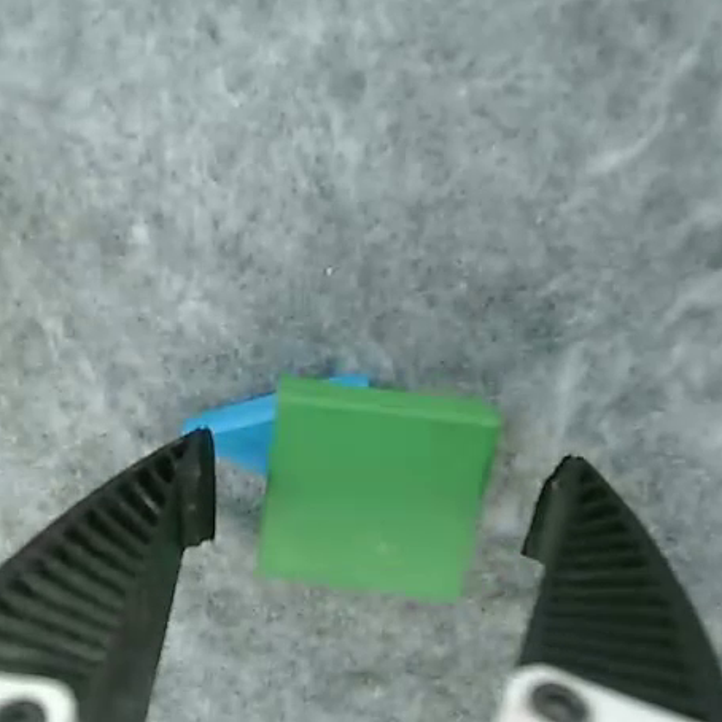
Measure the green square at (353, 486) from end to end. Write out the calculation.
True span ≈ 3.5 cm
Endpoints: (269, 476), (480, 503)
Span in pixels = √((480 − 269)² + (503 − 476)²) = 213 px
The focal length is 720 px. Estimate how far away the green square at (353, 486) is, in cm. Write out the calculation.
Distance from the camera = focal length × true span ÷ span in pixels = 720 × 3.5 ÷ 213 = 11.8 cm
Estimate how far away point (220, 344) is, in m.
0.128
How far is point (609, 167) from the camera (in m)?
0.119
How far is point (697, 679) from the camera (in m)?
0.078
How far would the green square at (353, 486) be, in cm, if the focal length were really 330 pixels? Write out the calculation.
Distance from the camera = focal length × true span ÷ span in pixels = 330 × 3.5 ÷ 213 = 5.4 cm
